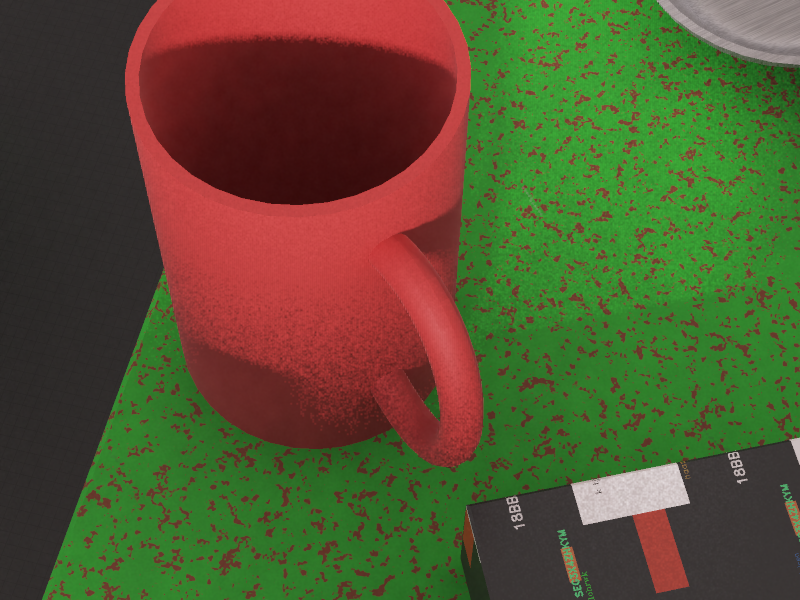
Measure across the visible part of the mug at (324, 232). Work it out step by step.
Real size ≈ 7.0 cm
Endpoints: (158, 239), (459, 227)
Apparent size = √((459 - 158)² + (239 - 227)²) = 301 px
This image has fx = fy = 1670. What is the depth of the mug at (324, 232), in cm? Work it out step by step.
Depth = focal length × real size / apparent size = 1670 × 7.0 / 301 = 38.8 cm
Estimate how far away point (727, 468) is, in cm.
40.2
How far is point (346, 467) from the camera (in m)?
0.442
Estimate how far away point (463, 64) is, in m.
0.365
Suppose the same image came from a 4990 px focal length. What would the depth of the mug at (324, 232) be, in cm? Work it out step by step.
Depth = focal length × real size / apparent size = 4990 × 7.0 / 301 = 116.0 cm
